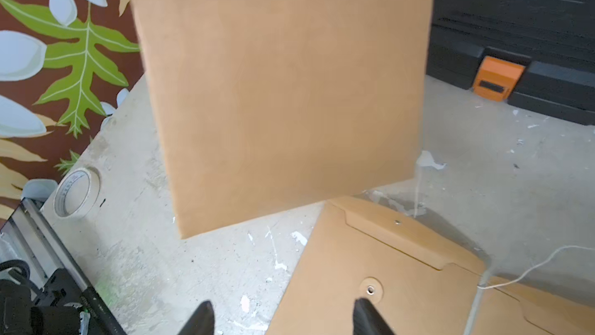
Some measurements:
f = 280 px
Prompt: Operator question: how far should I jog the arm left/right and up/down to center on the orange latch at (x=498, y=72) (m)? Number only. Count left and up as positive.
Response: -0.229, 0.029

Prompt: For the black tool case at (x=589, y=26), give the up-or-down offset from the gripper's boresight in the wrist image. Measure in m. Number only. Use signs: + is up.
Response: 0.072

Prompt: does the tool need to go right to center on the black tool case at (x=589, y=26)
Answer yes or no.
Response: Yes.

